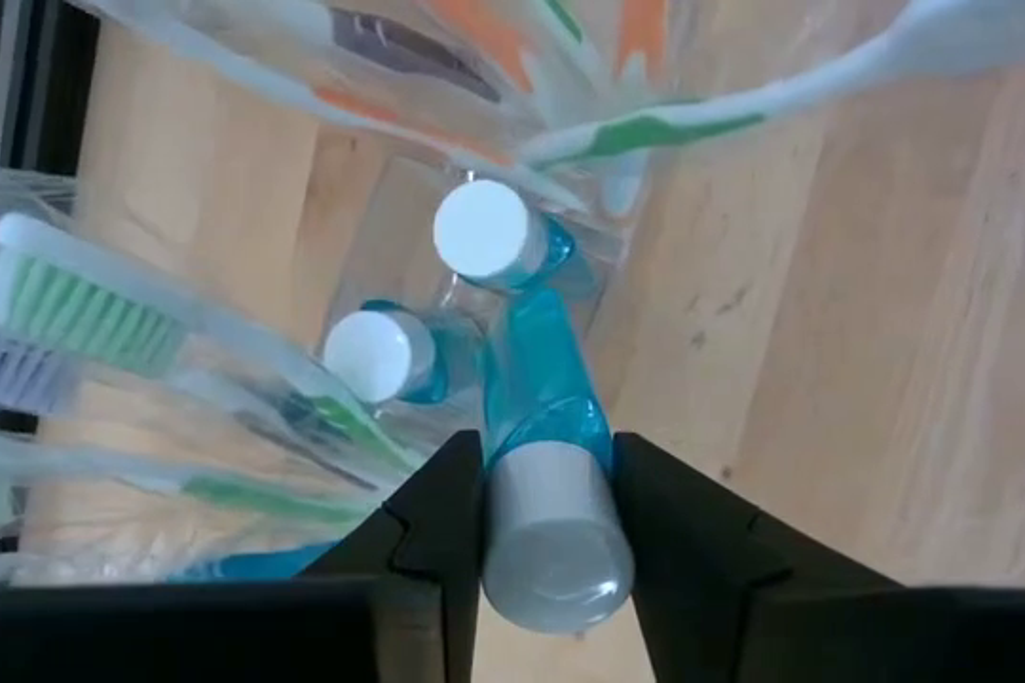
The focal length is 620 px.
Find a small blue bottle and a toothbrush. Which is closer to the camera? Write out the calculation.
Small blue bottle: at (557, 566), depth ≈ 8.2 cm
Toothbrush: at (953, 36), depth ≈ 20.0 cm
Compare the depths: 8.2 < 20.0
Closer: small blue bottle
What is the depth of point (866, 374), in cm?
21.2
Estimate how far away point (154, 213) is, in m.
0.265
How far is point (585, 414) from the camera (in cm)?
10.2
